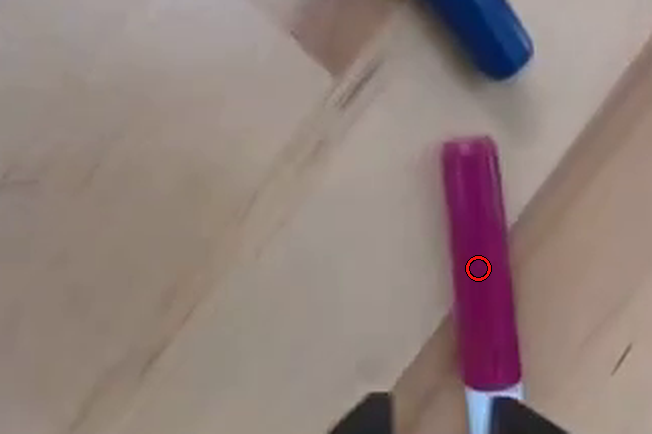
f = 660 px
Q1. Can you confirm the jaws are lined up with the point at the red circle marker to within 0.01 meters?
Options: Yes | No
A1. No

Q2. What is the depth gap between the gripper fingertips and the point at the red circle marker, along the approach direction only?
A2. 0.020 meters.

